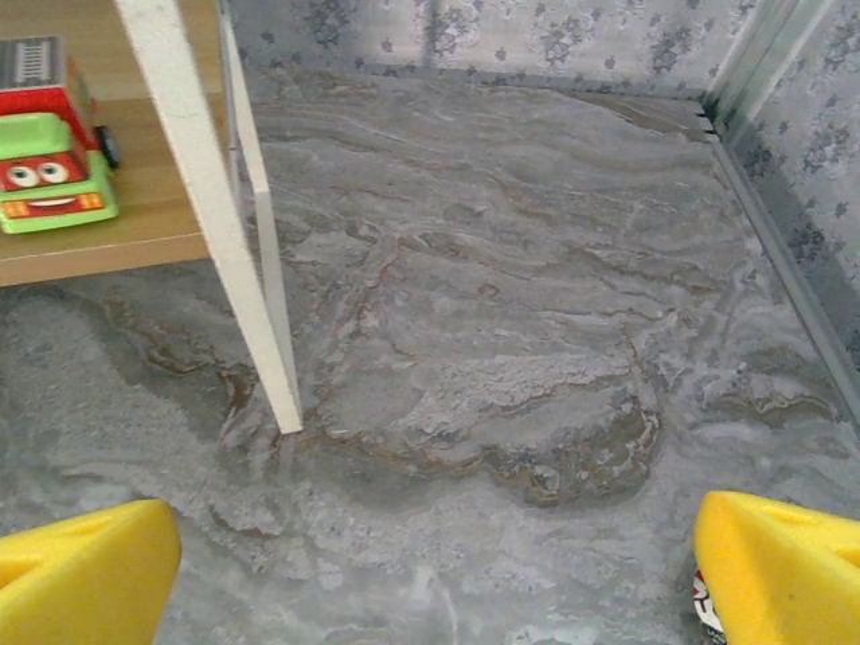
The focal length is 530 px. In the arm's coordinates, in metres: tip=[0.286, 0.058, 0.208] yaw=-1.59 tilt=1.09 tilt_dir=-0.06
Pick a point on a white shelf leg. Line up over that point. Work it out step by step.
White shelf leg: at (203, 202)
Where the gripper would land: (407, 642)
Error right in the picture ≈ -0.066 m
Error up in the picture ≈ 0.092 m
Picture right, in the arm's axes = (cos(yaw), sin(yaw)) = (cos(-1.59), sin(-1.59)) = (-0.019, -1.000)
Picture up, in the arm's axes = (-sin(yaw), cos(yaw)) = (1.000, -0.019)
Move = error right × picture right + error up × picture up = -0.066 × (-0.019, -1.000) + 0.092 × (1.000, -0.019) = (0.093, 0.064) m
Target = tip + move = (0.286, 0.058) + (0.093, 0.064) = (0.379, 0.122) m
Length of the move = √(0.093² + 0.064²) = 0.113 m
Lined up before the move (within 0.02 m)? 0.113 ≥ 0.02, so no
